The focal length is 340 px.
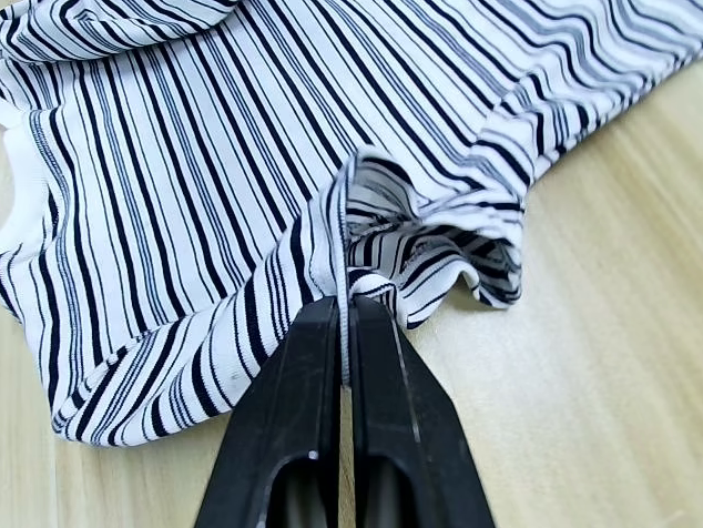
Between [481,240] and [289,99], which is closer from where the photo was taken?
[481,240]

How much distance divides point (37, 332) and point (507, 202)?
0.691ft

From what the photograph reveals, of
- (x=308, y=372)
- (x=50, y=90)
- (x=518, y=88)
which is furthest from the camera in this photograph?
(x=50, y=90)

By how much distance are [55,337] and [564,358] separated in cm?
20.9

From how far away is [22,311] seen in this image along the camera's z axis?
156 millimetres

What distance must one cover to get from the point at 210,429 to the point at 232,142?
13.8cm

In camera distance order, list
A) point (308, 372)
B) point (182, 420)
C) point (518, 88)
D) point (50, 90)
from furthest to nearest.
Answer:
point (50, 90) → point (518, 88) → point (182, 420) → point (308, 372)

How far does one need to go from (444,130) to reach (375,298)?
0.325ft

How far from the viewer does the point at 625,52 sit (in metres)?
0.149

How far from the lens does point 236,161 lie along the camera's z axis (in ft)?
0.575

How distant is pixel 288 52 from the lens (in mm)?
195

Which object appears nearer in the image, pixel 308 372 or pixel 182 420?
pixel 308 372

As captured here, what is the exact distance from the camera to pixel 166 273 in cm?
15.5

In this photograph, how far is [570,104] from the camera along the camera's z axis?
0.144 metres

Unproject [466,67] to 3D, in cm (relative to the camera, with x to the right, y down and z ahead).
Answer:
(5.5, -9.4, 16.8)

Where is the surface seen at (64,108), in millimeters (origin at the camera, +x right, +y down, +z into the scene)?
(-176, -96, 210)

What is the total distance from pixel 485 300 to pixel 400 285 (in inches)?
1.28

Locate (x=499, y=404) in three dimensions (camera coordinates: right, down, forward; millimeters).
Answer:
(52, 49, 115)

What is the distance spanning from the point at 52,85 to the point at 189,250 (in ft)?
0.561

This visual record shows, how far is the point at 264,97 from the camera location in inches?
7.38

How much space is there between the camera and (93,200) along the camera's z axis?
0.178 meters

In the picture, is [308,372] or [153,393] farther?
[153,393]

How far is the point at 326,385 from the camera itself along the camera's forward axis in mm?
61
